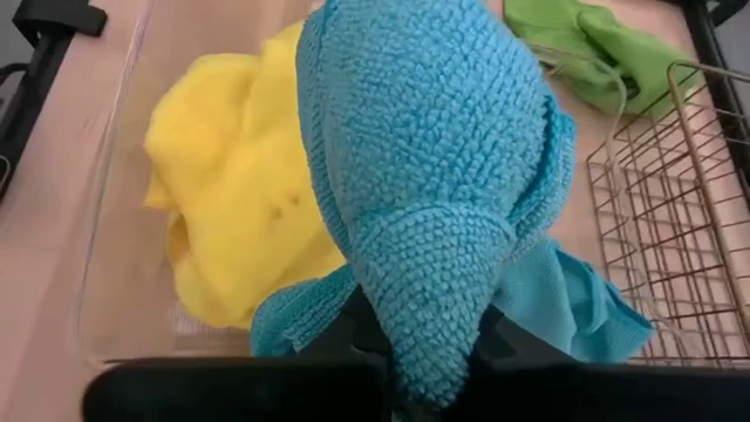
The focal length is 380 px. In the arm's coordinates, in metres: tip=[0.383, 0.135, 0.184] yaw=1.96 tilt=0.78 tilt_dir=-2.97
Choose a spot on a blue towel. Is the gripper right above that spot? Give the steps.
Blue towel: pixel (438, 130)
Going straight down, the gripper lands at: (414, 276)
Error right in the picture ≈ -0.009 m (measured parallel to the ground, though from here the point appears right of the landing spot)
Error up in the picture ≈ 0.017 m
Picture right, in the arm's axes = (cos(yaw), sin(yaw)) = (cos(1.96), sin(1.96)) = (-0.379, 0.925)
Picture up, in the arm's axes = (-sin(yaw), cos(yaw)) = (-0.925, -0.379)
Move = error right × picture right + error up × picture up = -0.009 × (-0.379, 0.925) + 0.017 × (-0.925, -0.379) = (-0.012, -0.015) m
Goal = tip + move = (0.383, 0.135) + (-0.012, -0.015) = (0.371, 0.120) m
Distance to move = √((-0.012)² + (-0.015)²) = 0.019 m
Lined up (within 0.02 m)? 0.019 < 0.02, so yes
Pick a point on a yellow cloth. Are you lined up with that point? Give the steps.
Yellow cloth: pixel (251, 245)
Going straight down, the gripper lands at: (414, 276)
Error right in the picture ≈ -0.059 m
Error up in the picture ≈ 0.037 m
Picture right, in the arm's axes = (cos(yaw), sin(yaw)) = (cos(1.96), sin(1.96)) = (-0.379, 0.925)
Picture up, in the arm's axes = (-sin(yaw), cos(yaw)) = (-0.925, -0.379)
Move = error right × picture right + error up × picture up = -0.059 × (-0.379, 0.925) + 0.037 × (-0.925, -0.379) = (-0.012, -0.069) m
Goal = tip + move = (0.383, 0.135) + (-0.012, -0.069) = (0.371, 0.066) m
Distance to move = √((-0.012)² + (-0.069)²) = 0.070 m
Lined up (within 0.02 m)? 0.070 ≥ 0.02, so no
